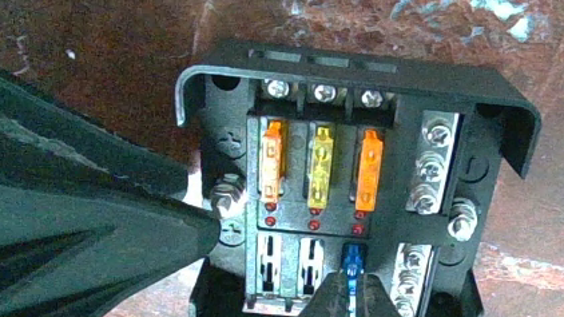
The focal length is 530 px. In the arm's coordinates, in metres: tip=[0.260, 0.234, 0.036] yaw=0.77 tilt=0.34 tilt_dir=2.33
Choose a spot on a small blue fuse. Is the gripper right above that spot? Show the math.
Small blue fuse: pixel (353, 258)
Spot straight below the gripper: (337, 264)
Gap right in the picture ~ 0.005 m
Gap up in the picture ~ 0.004 m
Picture right, in the arm's axes = (cos(yaw), sin(yaw)) = (cos(0.77), sin(0.77)) = (0.718, 0.696)
Picture up, in the arm's axes = (-sin(yaw), cos(yaw)) = (-0.696, 0.718)
Move = gap right * picture right + gap up * picture up = 0.005 * (0.718, 0.696) + 0.004 * (-0.696, 0.718) = (0.001, 0.006) m
New position = tip + move = (0.260, 0.234) + (0.001, 0.006) = (0.261, 0.240) m
Distance to move = sqrt(0.001**2 + 0.006**2) = 0.006 m
Lined up (within 0.02 m)? 0.006 < 0.02, so yes
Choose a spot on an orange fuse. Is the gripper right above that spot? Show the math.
Orange fuse: pixel (274, 161)
Spot straight below the gripper: (337, 264)
Gap right in the picture ~ -0.015 m
Gap up in the picture ~ 0.036 m
Picture right, in the arm's axes = (cos(yaw), sin(yaw)) = (cos(0.77), sin(0.77)) = (0.718, 0.696)
Picture up, in the arm's axes = (-sin(yaw), cos(yaw)) = (-0.696, 0.718)
Move = gap right * picture right + gap up * picture up = -0.015 * (0.718, 0.696) + 0.036 * (-0.696, 0.718) = (-0.036, 0.015) m
New position = tip + move = (0.260, 0.234) + (-0.036, 0.015) = (0.224, 0.249) m
Distance to move = sqrt((-0.036)**2 + 0.015**2) = 0.039 m
Lined up (within 0.02 m)? 0.039 >= 0.02, so no
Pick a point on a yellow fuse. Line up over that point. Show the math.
Yellow fuse: pixel (322, 161)
Spot straight below the gripper: (337, 264)
Gap right in the picture ~ -0.003 m
Gap up in the picture ~ 0.036 m
Picture right, in the arm's axes = (cos(yaw), sin(yaw)) = (cos(0.77), sin(0.77)) = (0.718, 0.696)
Picture up, in the arm's axes = (-sin(yaw), cos(yaw)) = (-0.696, 0.718)
Move = gap right * picture right + gap up * picture up = -0.003 * (0.718, 0.696) + 0.036 * (-0.696, 0.718) = (-0.027, 0.024) m
New position = tip + move = (0.260, 0.234) + (-0.027, 0.024) = (0.233, 0.258) m
Distance to move = sqrt((-0.027)**2 + 0.024**2) = 0.036 m
Already lined up (within 0.02 m)? 0.036 >= 0.02, so no
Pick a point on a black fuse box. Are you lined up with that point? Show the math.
Black fuse box: pixel (353, 109)
Spot straight below the gripper: (337, 264)
Gap right in the picture ~ 0.005 m
Gap up in the picture ~ 0.045 m
Picture right, in the arm's axes = (cos(yaw), sin(yaw)) = (cos(0.77), sin(0.77)) = (0.718, 0.696)
Picture up, in the arm's axes = (-sin(yaw), cos(yaw)) = (-0.696, 0.718)
Move = gap right * picture right + gap up * picture up = 0.005 * (0.718, 0.696) + 0.045 * (-0.696, 0.718) = (-0.028, 0.036) m
New position = tip + move = (0.260, 0.234) + (-0.028, 0.036) = (0.232, 0.270) m
Distance to move = sqrt((-0.028)**2 + 0.036**2) = 0.046 m
Lined up (within 0.02 m)? 0.046 >= 0.02, so no
